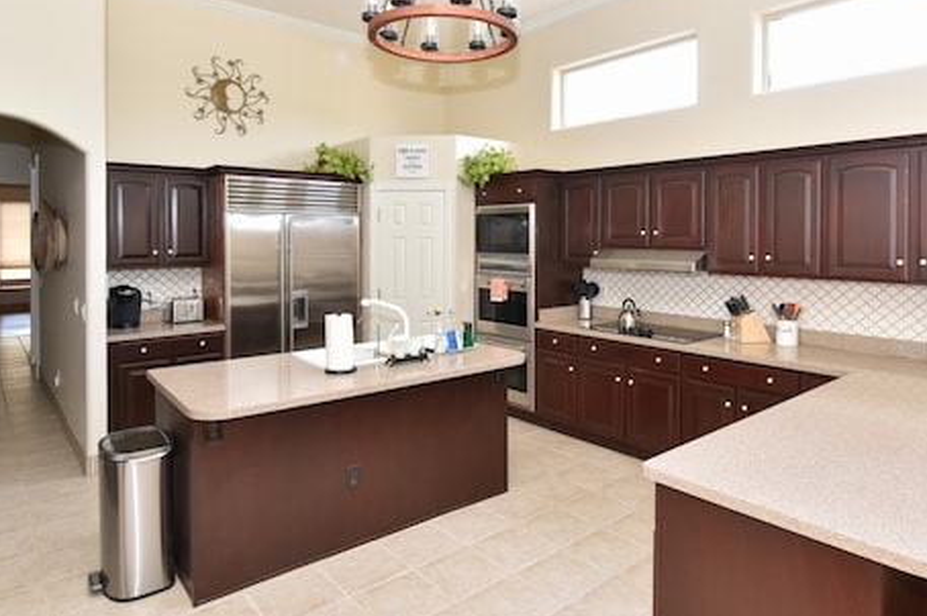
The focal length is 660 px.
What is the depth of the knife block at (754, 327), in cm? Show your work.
Endpoints: (732, 335), (770, 335)
True size ≈ 27.1 cm
Apparent size = 770 - 732 = 38 px
Depth = focal length × true size / apparent size = 660 × 27.1 / 38 = 470.7 cm
